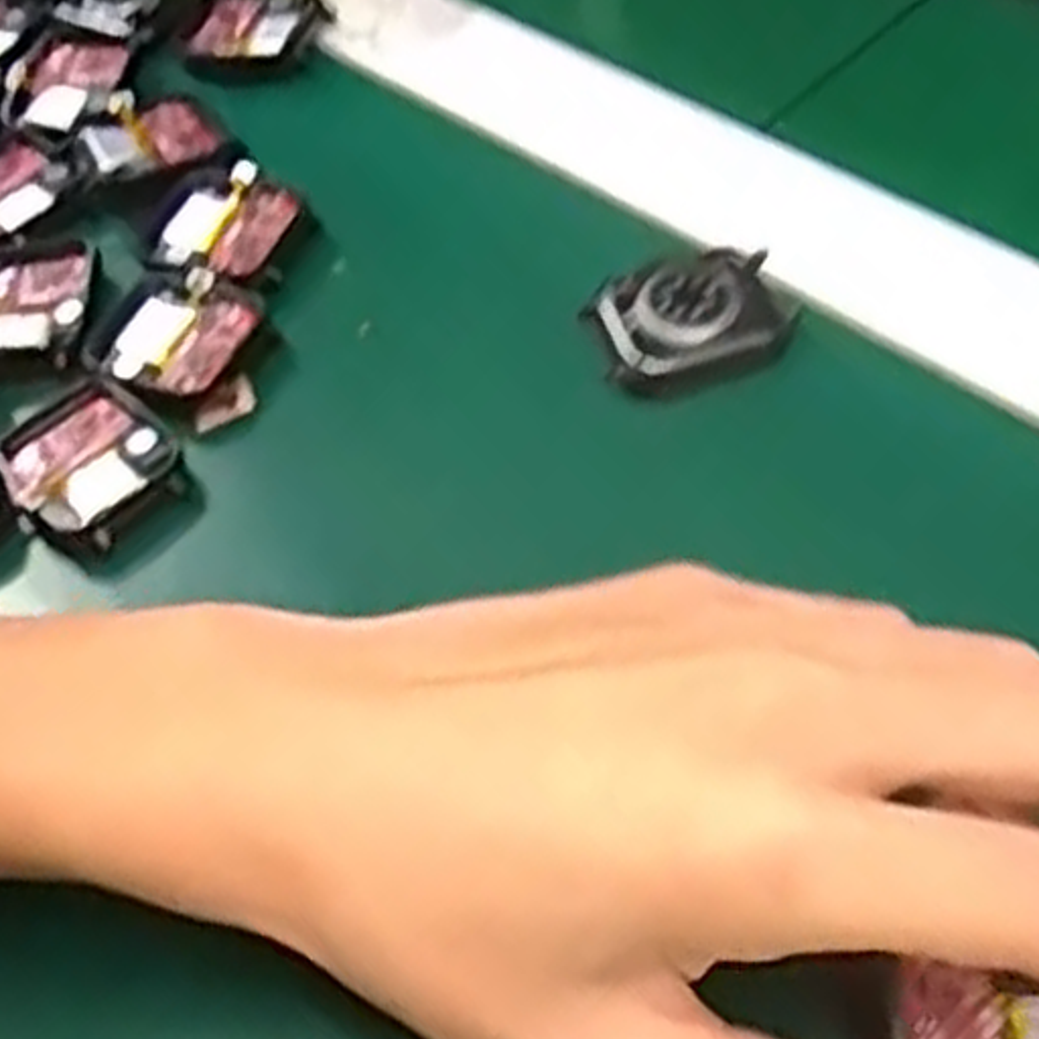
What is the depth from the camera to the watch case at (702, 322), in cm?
36.0
